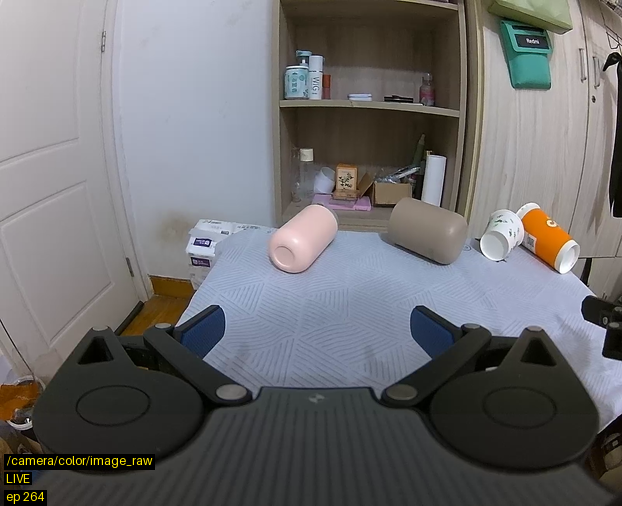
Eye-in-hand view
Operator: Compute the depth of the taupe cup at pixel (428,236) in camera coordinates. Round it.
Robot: Relative to the camera, the taupe cup at pixel (428,236) sits at a depth of 15 in.
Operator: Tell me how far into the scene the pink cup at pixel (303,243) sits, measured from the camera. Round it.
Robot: The distance from the camera to the pink cup at pixel (303,243) is 14 in.
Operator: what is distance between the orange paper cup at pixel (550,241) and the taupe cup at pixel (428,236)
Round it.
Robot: The actual distance between the orange paper cup at pixel (550,241) and the taupe cup at pixel (428,236) is close to 10 in.
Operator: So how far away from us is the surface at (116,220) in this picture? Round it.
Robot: The photo places the surface at (116,220) at a depth of 45 in.
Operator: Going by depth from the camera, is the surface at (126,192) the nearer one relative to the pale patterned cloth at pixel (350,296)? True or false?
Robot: false
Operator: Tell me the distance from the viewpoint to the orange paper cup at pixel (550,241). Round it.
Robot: The orange paper cup at pixel (550,241) appears at a camera distance of 15 in.
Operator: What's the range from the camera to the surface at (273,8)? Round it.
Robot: The z-distance from the camera to the surface at (273,8) is 22 in.
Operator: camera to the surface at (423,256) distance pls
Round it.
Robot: The distance between the lens and the surface at (423,256) is 17 in.
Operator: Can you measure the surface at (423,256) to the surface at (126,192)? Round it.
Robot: The vector from the surface at (423,256) to the surface at (126,192) has a length of 53 in.
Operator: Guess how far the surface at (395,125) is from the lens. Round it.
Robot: The camera depth at the surface at (395,125) is 36 in.
